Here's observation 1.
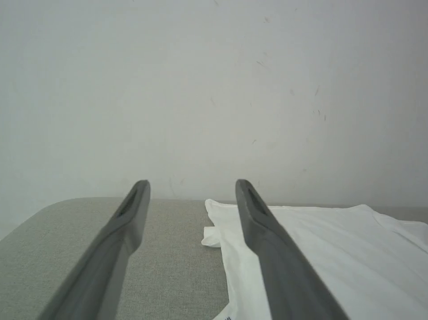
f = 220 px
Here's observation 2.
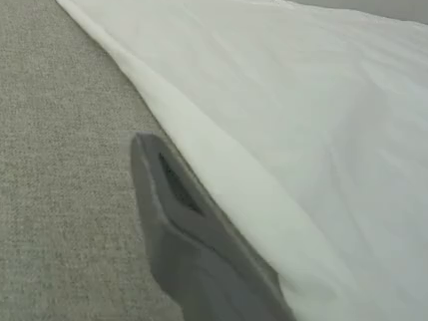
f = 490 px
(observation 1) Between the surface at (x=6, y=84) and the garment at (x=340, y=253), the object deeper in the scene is the surface at (x=6, y=84).
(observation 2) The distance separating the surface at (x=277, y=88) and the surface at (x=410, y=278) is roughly 4in.
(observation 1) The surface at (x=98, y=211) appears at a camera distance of 18in.
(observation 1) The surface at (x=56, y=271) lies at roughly 12in from the camera.
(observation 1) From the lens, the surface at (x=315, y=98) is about 22in away.
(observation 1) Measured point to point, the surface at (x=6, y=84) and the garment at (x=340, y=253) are 33in apart.
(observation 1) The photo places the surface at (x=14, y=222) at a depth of 28in.
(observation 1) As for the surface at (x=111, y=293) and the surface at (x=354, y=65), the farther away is the surface at (x=354, y=65).
